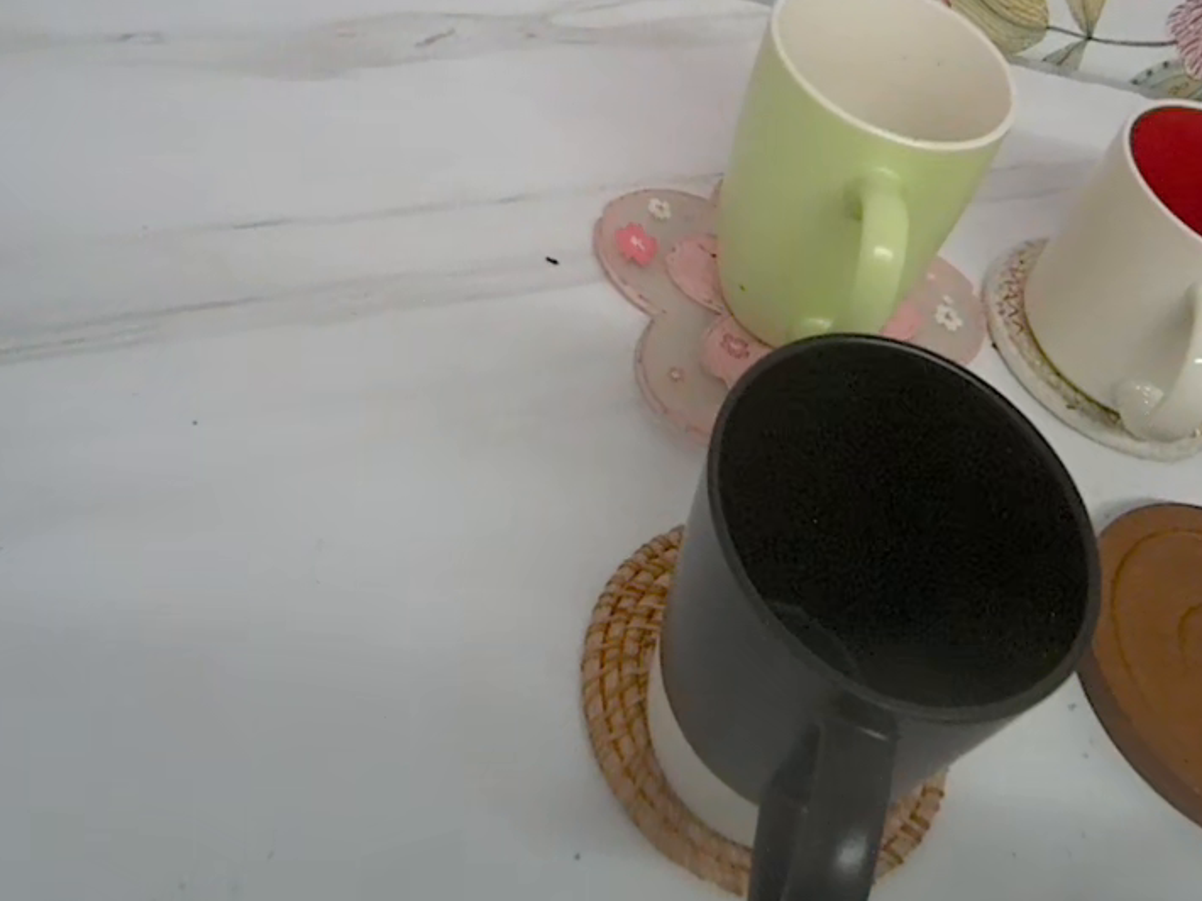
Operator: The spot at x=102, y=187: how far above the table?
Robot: approx. 0 mm
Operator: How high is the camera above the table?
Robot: approx. 292 mm
